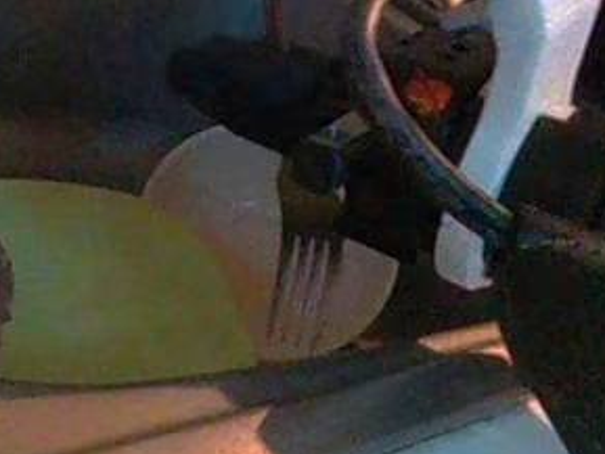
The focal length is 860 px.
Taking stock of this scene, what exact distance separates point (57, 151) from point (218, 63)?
0.932ft

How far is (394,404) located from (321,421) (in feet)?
0.081

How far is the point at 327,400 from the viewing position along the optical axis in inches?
8.28

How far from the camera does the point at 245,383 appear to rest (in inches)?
8.08

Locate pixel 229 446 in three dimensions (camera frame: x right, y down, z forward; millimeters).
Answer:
(-16, 47, 184)

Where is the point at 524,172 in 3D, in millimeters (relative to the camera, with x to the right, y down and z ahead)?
(53, -13, 215)

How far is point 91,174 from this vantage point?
1.708ft

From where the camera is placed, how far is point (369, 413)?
21.3 cm

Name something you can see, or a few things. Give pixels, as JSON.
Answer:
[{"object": "fork", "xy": [275, 11]}]

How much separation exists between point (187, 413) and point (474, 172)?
0.091m

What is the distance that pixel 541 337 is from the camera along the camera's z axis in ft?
0.318

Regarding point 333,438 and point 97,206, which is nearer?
point 333,438

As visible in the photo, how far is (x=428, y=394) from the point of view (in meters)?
0.228

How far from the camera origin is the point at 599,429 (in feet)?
0.284

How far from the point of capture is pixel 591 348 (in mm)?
88
